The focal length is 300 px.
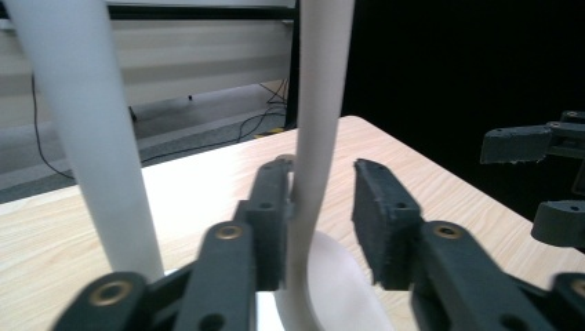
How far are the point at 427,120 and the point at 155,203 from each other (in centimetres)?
90.2

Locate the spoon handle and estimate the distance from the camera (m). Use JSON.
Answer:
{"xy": [313, 138], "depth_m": 0.078}

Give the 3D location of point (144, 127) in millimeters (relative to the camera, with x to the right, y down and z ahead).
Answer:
(-815, -210, 1636)

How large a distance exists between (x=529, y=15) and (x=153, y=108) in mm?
1796

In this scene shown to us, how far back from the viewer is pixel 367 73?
1152 millimetres

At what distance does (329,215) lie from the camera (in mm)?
409

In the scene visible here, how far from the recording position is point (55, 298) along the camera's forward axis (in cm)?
27.1

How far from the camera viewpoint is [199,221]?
0.367 metres

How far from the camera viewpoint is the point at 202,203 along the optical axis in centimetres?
39.3

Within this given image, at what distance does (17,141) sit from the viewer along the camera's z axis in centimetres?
136.9

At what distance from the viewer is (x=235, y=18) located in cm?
109.5

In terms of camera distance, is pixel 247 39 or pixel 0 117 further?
pixel 247 39

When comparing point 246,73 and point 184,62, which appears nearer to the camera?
point 184,62

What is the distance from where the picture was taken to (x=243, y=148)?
1.666 ft

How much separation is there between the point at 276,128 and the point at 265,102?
0.336m

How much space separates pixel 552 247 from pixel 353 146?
0.330 m

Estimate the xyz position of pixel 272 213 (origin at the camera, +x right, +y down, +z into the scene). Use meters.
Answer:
(-0.005, 0.012, 0.075)
